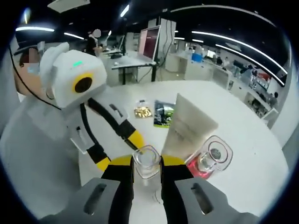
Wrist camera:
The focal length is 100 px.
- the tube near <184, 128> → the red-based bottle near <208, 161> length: 4.8 centimetres
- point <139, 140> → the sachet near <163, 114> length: 24.1 centimetres
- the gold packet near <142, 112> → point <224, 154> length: 32.3 centimetres
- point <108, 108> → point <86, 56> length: 8.4 centimetres
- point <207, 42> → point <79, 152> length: 562.2 centimetres
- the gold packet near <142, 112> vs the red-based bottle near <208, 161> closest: the red-based bottle
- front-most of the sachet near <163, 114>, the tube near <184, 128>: the tube
